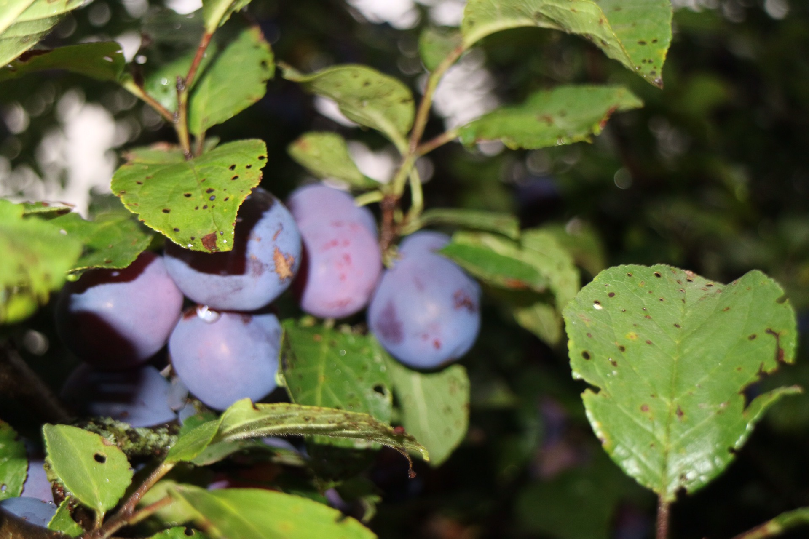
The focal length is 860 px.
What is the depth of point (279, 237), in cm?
20.4
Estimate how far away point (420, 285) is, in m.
0.247
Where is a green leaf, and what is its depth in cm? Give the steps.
Position in the image: (676, 367)
Edges: (631, 475), (712, 283)
Span in pixels = √((712 - 631)² + (475 - 283)²) = 208 px
Real span ≈ 4.4 cm
Distance = focal length × real span / span in pixels = 860 × 4.4 / 208 = 18.2 cm
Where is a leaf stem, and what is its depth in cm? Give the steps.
Position in the image: (147, 99)
Edges: (122, 80), (174, 120)
Span in pixels = √((174 - 122)² + (120 - 80)²) = 66 px
Real span ≈ 1.7 cm
Distance = focal length × real span / span in pixels = 860 × 1.7 / 66 = 22.2 cm
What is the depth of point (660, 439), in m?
0.180
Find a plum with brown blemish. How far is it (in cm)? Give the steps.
Position in the image: (245, 262)
Edges: (185, 294), (297, 226)
Span in pixels = √((297 - 185)² + (294 - 226)²) = 131 px
Real span ≈ 3.1 cm
Distance = focal length × real span / span in pixels = 860 × 3.1 / 131 = 20.4 cm
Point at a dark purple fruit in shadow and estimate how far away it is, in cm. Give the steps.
Position in the image: (119, 313)
Edges: (62, 340), (175, 287)
Span in pixels = √((175 - 62)² + (340 - 287)²) = 125 px
Real span ≈ 2.9 cm
Distance = focal length × real span / span in pixels = 860 × 2.9 / 125 = 20.0 cm
